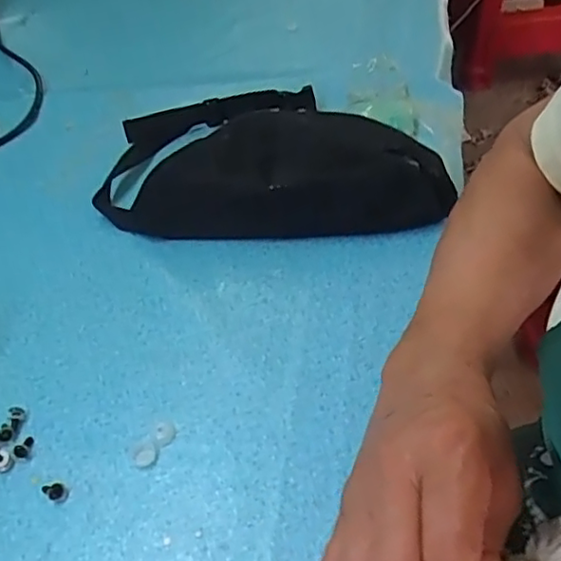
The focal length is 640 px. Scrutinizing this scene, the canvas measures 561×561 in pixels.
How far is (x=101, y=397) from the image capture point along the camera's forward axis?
1.529 ft

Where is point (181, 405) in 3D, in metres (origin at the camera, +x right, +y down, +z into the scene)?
(-0.070, 0.088, 0.453)

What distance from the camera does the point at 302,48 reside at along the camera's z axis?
4.885 feet

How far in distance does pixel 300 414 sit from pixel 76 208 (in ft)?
1.059

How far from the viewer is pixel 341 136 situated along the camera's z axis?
53.1 centimetres

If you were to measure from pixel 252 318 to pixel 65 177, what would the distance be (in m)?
0.293

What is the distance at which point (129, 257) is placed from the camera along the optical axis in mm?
553

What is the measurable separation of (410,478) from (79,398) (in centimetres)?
29.9

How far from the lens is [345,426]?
1.400 feet

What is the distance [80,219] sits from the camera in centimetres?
59.9

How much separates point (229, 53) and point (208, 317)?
3.443 feet

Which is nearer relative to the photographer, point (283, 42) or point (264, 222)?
point (264, 222)

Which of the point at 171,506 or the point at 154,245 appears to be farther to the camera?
the point at 154,245

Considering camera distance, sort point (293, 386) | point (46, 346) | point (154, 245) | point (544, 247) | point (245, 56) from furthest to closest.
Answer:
point (245, 56) → point (154, 245) → point (46, 346) → point (293, 386) → point (544, 247)

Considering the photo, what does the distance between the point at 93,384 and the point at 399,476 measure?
29.2 cm

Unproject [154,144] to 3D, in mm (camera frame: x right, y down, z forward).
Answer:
(-134, -145, 676)

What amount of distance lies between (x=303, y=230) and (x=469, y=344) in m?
0.253

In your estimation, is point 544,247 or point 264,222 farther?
point 264,222

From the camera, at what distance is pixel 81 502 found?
1.360 ft

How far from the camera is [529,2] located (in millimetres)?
2170

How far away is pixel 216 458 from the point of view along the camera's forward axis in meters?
0.424

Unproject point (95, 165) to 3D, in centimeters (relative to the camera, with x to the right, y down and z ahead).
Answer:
(-19.5, -12.1, 66.9)

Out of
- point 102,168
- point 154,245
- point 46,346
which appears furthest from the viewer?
point 102,168
